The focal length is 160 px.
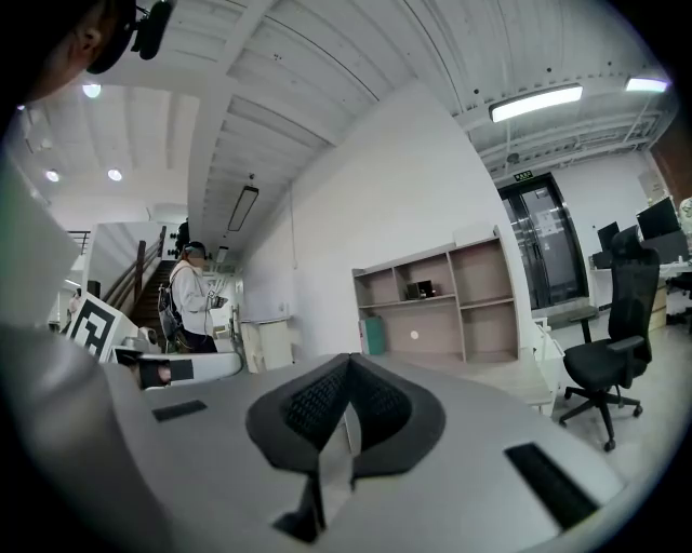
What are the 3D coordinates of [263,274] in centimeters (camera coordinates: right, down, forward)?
(-159.2, 0.4, 279.1)

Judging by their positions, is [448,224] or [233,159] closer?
[448,224]

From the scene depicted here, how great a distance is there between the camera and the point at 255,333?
178.7 cm

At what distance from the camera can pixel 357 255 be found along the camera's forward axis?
1.278 m

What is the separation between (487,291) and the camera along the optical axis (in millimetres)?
678

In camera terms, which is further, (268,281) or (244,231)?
(244,231)

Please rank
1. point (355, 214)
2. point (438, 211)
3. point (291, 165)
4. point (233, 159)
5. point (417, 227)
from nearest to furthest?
point (438, 211) < point (417, 227) < point (355, 214) < point (233, 159) < point (291, 165)

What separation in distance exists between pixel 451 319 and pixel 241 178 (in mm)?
2866

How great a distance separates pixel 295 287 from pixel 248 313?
2597mm

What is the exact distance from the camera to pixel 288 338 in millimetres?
1604

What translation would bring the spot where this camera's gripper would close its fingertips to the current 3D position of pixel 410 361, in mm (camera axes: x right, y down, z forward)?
(339, 425, 701)

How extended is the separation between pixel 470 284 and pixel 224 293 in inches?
259.50

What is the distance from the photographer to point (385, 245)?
1.103 m

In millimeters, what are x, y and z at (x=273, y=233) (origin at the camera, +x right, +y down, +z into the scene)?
(-1288, -685, 2541)

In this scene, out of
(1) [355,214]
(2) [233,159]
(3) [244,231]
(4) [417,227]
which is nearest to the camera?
(4) [417,227]

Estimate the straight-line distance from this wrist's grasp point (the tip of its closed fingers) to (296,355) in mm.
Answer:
2160

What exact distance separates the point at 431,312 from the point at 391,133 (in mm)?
1387

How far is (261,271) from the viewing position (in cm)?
286.7

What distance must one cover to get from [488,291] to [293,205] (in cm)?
227.7

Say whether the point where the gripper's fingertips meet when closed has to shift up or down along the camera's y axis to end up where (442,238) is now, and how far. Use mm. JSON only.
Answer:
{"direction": "up", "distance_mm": 261}

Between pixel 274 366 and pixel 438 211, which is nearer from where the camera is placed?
pixel 438 211

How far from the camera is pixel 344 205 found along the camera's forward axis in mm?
1396

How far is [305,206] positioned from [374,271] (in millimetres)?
1359

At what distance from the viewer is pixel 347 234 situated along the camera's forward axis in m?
1.357

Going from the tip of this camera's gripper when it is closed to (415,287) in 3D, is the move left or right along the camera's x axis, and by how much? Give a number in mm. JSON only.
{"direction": "right", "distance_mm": 347}

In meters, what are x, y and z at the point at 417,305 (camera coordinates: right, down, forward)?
(0.410, 0.184, 0.934)

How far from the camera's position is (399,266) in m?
0.929
